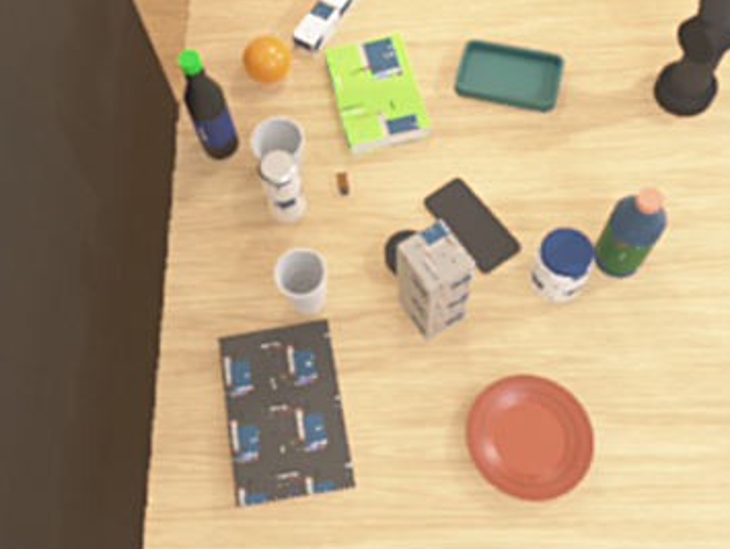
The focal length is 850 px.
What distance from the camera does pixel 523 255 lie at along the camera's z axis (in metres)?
1.25

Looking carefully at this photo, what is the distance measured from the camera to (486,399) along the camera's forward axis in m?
1.16

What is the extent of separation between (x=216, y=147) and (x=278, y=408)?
413 millimetres

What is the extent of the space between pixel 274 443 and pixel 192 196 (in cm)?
40.9

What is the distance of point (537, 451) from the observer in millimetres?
1144

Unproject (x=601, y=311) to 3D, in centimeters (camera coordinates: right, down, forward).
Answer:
(32.4, 4.9, 121.5)

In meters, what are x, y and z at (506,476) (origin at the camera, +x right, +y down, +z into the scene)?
(0.178, 0.256, 1.128)

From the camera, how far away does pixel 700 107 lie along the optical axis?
4.254ft

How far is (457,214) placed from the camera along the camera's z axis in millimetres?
1268

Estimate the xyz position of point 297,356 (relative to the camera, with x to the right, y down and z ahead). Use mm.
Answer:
(-96, 113, 1188)

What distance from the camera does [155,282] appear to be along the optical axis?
67.14 inches

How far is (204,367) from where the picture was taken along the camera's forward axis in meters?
1.21

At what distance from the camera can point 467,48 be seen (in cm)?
136.4

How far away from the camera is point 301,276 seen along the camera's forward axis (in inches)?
48.04
